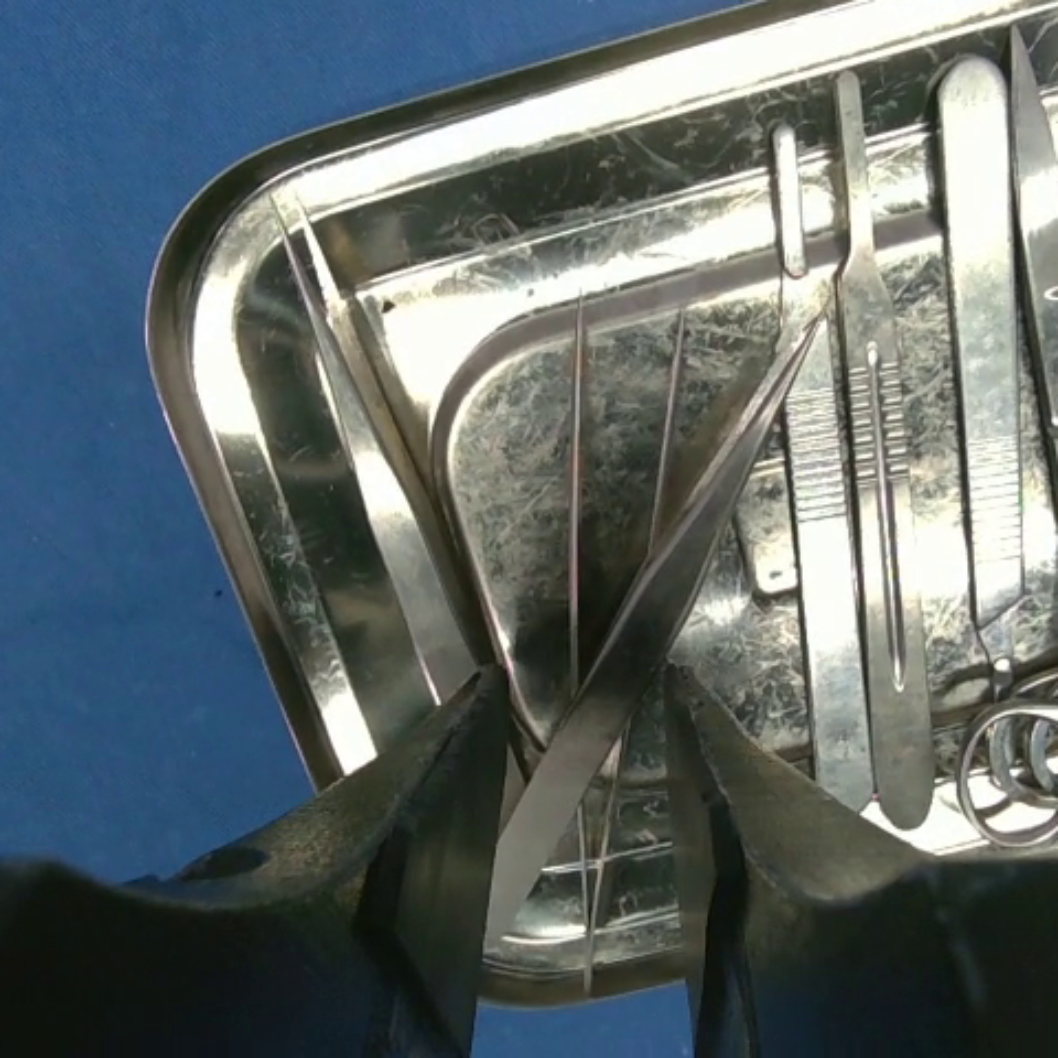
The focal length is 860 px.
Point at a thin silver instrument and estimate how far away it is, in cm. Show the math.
Position in the image: (893, 627)
Edges: (848, 73), (908, 827)
Apparent size = sqrt((908 - 848)**2 + (827 - 73)**2) = 756 px
Real size ~ 13.6 cm
Depth = focal length * real size / apparent size = 860 * 13.6 / 756 = 15.5 cm
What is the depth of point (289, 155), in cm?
13.6
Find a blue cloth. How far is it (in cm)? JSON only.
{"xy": [100, 728], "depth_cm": 16.4}
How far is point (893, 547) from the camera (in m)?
0.16
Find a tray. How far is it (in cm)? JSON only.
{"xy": [600, 177], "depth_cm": 14.1}
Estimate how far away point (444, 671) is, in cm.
16.0
